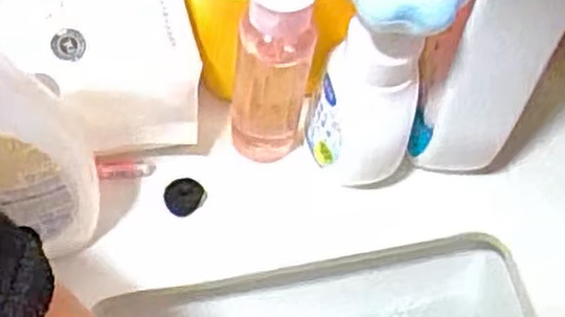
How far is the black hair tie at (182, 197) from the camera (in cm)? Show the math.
Edges: (163, 197), (207, 197)
True span ≈ 3.0 cm
Span in pixels = 207 − 163 = 44 px
Focal length ≈ 790 px
Distance from the camera = focal length × true span ÷ span in pixels = 790 × 3.0 ÷ 44 = 53.9 cm
